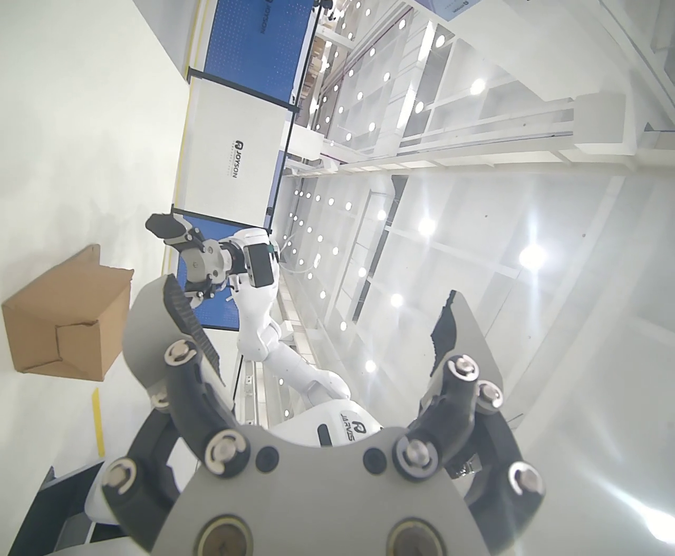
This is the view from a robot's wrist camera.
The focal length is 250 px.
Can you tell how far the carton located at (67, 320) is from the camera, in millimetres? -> about 216 millimetres
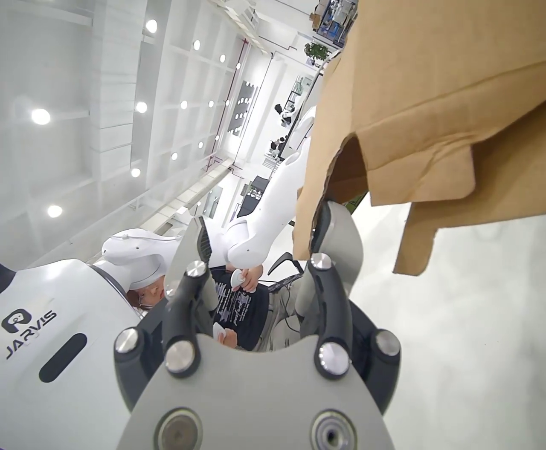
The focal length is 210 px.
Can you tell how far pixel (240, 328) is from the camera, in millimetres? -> about 830 millimetres
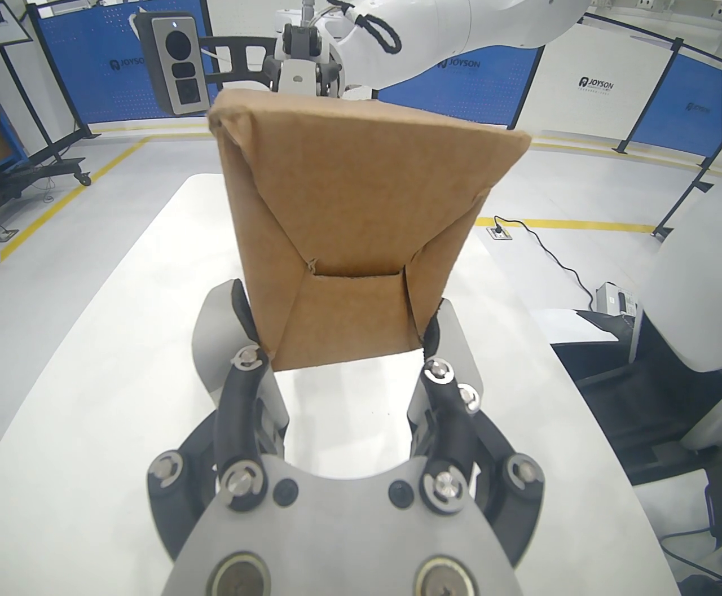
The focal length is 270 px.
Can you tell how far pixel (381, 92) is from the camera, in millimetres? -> about 2523 millimetres
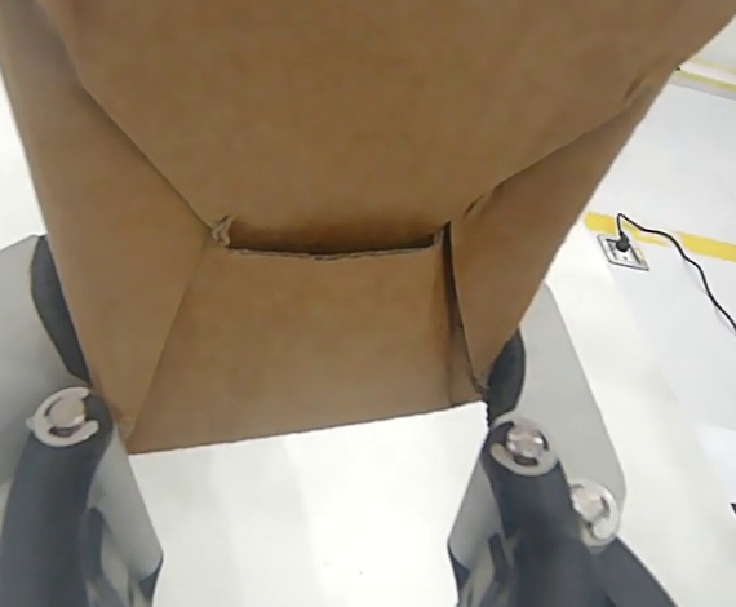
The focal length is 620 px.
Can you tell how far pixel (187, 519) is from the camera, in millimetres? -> about 266 millimetres
